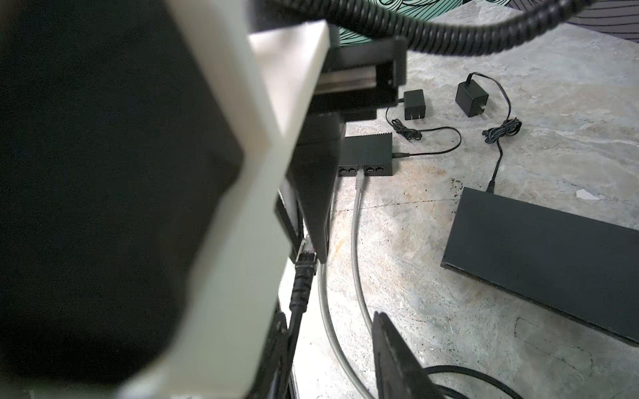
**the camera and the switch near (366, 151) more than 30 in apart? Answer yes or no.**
no

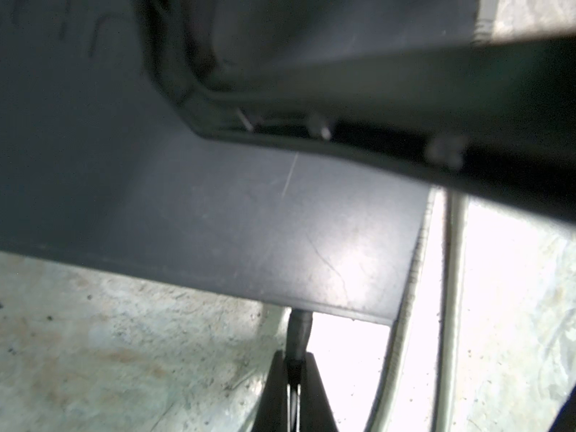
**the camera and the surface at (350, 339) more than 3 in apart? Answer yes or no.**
yes

